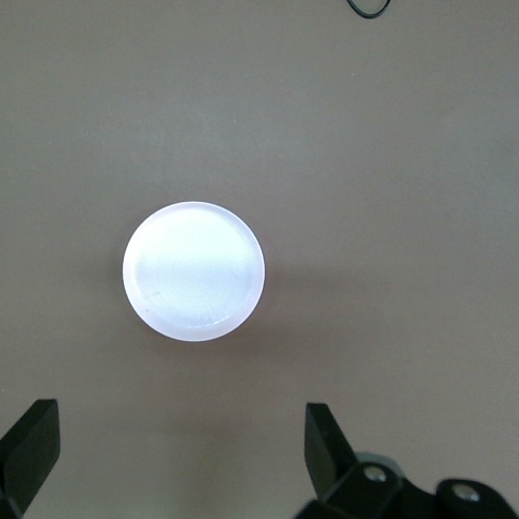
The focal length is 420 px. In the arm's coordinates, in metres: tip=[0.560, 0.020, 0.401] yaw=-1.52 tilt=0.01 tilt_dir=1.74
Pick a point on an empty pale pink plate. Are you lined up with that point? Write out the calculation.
Empty pale pink plate: pixel (194, 271)
Spot straight below the gripper: (206, 270)
Gap right in the picture ≈ -0.015 m
Gap up in the picture ≈ -0.001 m
Picture right, in the arm's axes = (cos(yaw), sin(yaw)) = (cos(-1.52), sin(-1.52)) = (0.051, -0.999)
Picture up, in the arm's axes = (-sin(yaw), cos(yaw)) = (0.999, 0.051)
Move = gap right × picture right + gap up × picture up = -0.015 × (0.051, -0.999) + (-0.001) × (0.999, 0.051) = (-0.002, 0.015) m
Goal = tip + move = (0.560, 0.020) + (-0.002, 0.015) = (0.558, 0.035) m
Length of the move = √((-0.002)² + 0.015²) = 0.015 m
Lined up (within 0.02 m)? 0.015 < 0.02, so yes
